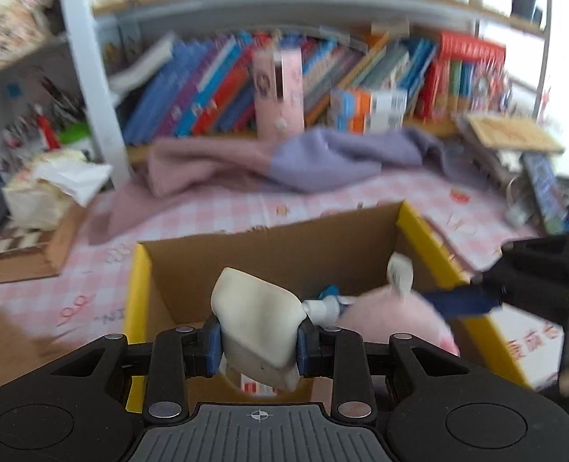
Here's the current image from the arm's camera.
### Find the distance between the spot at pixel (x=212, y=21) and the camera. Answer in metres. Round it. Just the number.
0.59

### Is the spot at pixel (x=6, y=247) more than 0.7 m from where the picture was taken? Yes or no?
no

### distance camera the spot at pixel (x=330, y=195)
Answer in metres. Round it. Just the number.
0.49

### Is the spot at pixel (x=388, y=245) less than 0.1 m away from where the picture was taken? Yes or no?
no

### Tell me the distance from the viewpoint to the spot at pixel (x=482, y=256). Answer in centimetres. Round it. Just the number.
38

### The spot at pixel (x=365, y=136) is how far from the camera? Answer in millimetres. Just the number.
519

